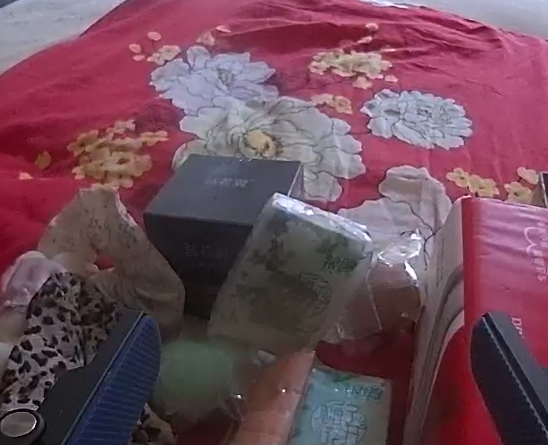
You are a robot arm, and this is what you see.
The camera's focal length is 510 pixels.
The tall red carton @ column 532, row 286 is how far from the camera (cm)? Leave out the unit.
19.1

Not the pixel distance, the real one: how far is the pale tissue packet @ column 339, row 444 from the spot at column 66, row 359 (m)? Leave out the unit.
0.134

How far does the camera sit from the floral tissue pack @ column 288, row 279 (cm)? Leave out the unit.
23.4

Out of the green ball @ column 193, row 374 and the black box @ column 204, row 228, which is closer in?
green ball

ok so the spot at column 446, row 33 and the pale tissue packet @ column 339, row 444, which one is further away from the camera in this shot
spot at column 446, row 33

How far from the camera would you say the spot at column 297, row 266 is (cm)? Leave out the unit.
23.1

